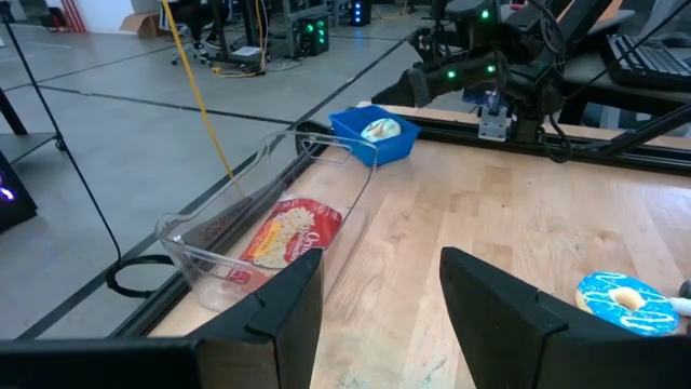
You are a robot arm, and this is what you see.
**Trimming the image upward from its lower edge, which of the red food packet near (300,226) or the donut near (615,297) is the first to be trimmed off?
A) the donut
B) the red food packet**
A

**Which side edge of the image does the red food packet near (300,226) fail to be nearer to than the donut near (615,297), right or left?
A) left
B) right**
B

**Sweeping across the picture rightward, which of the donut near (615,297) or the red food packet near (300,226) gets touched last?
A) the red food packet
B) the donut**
B

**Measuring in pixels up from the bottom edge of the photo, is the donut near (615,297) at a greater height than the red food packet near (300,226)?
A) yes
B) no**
B

